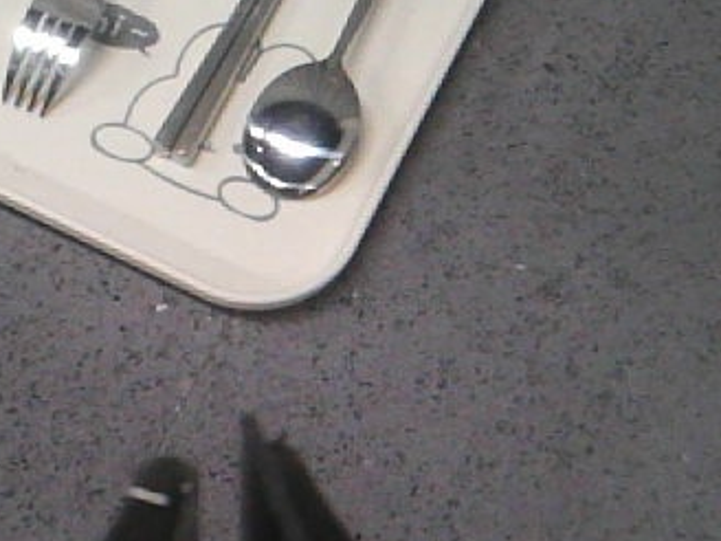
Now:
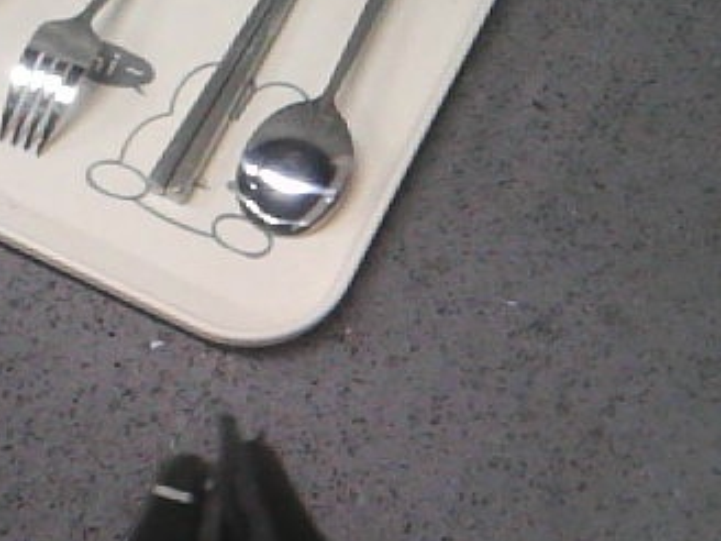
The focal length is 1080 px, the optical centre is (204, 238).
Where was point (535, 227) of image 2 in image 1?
[544, 191]
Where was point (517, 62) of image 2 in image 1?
[527, 23]
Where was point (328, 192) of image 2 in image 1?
[335, 155]
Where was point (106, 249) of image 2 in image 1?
[111, 212]
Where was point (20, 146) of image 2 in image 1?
[24, 108]
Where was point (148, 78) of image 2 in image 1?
[153, 39]
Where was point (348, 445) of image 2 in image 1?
[354, 408]
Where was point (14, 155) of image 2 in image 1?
[18, 117]
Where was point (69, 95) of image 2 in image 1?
[73, 57]
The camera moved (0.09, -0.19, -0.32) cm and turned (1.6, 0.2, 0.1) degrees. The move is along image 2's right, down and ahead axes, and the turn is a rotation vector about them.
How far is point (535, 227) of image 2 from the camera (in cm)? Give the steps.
Match in image 1: (544, 191)
Lens distortion: small
With the camera's turn undone = (544, 191) rotated by (-1.6, -0.2, -0.1) degrees = (540, 221)
Disparity in y = 221 - 227 = -6 px, too small to triangulate
Depth: about 35.7 cm
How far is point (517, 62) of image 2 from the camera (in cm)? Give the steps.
Match in image 1: (527, 23)
Lens distortion: small
With the camera's turn undone = (527, 23) rotated by (-1.6, -0.2, -0.1) degrees = (521, 54)
Disparity in y = 54 - 62 = -8 px, too small to triangulate
Depth: about 39.4 cm
